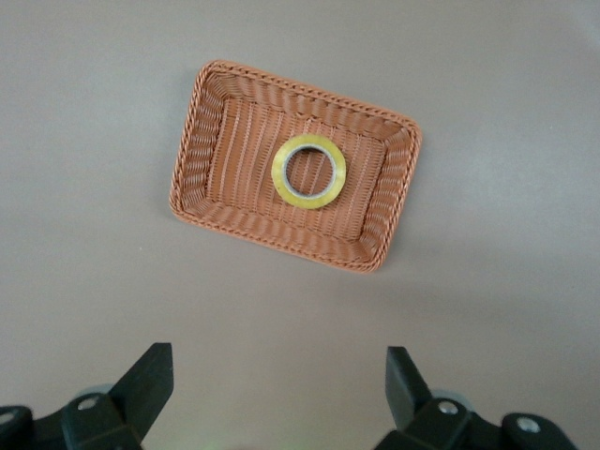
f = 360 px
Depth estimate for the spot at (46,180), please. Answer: Estimated at 61.4 cm.
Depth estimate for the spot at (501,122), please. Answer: Estimated at 59.2 cm.
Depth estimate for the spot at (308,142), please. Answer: Estimated at 54.5 cm.
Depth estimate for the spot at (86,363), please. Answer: Estimated at 66.3 cm.
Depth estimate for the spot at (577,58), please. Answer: Estimated at 57.6 cm.
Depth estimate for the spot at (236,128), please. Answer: Estimated at 59.1 cm.
